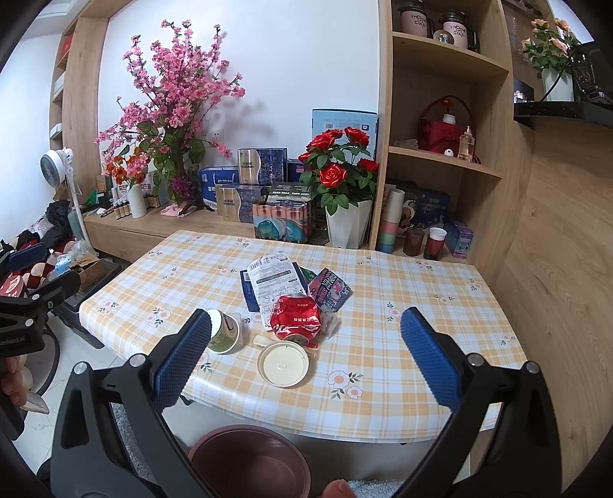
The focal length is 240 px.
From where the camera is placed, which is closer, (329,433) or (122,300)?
(329,433)

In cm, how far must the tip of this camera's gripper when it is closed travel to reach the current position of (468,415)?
9.9

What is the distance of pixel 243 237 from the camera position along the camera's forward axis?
0.858 meters

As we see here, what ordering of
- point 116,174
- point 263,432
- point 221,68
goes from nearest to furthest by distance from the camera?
1. point 263,432
2. point 221,68
3. point 116,174

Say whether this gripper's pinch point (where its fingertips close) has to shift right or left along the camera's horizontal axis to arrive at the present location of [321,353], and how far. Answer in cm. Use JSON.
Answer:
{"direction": "right", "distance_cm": 2.6}

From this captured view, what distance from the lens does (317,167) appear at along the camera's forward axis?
28.39 inches

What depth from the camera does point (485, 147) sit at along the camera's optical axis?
2.054 ft

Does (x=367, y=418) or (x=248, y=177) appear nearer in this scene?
(x=367, y=418)

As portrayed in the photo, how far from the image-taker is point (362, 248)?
84.4 cm

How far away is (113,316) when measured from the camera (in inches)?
17.31

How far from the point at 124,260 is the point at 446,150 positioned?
1.828m

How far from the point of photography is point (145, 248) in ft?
3.387

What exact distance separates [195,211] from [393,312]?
109.8 cm

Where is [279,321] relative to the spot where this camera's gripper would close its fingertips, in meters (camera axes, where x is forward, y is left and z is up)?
(0.316, 0.056, -0.113)

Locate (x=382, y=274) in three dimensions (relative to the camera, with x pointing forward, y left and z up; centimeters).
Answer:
(67.0, -22.2, -8.5)

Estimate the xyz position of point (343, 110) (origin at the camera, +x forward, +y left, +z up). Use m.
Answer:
(0.838, -0.148, 0.547)

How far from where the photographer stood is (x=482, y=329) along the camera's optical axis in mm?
446

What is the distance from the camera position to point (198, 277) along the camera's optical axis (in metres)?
0.624

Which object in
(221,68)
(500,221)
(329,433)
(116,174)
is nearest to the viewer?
(329,433)

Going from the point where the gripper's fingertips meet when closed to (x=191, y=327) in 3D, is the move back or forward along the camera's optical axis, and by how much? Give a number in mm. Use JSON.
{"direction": "back", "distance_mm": 40}

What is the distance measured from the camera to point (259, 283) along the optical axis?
517mm

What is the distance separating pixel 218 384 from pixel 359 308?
0.357 metres

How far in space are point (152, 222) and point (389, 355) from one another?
1244 mm

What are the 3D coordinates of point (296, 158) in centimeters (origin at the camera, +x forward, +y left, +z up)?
(105.8, 5.1, 41.0)

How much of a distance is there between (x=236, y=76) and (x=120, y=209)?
1047 mm

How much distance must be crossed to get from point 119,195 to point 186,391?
1.666m

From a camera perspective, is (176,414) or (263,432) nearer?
(263,432)
